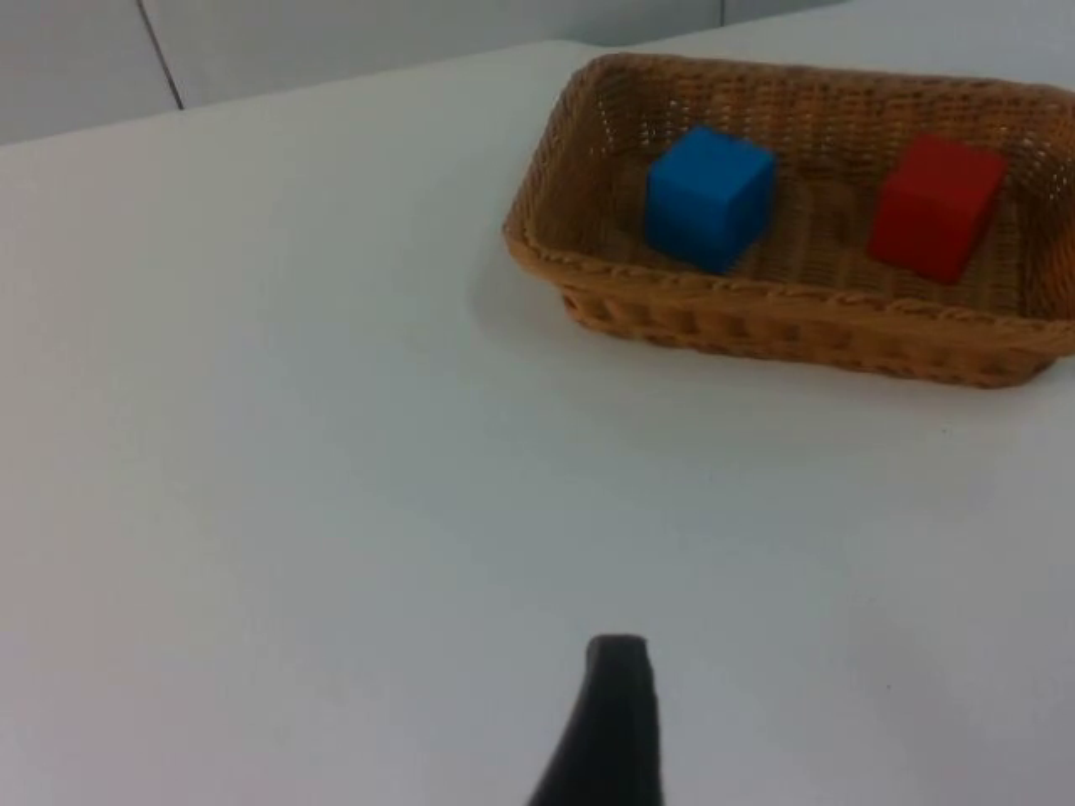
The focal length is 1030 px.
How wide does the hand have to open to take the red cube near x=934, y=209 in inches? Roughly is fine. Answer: 2 inches.
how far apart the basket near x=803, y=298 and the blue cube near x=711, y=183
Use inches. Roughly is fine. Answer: 4 inches.
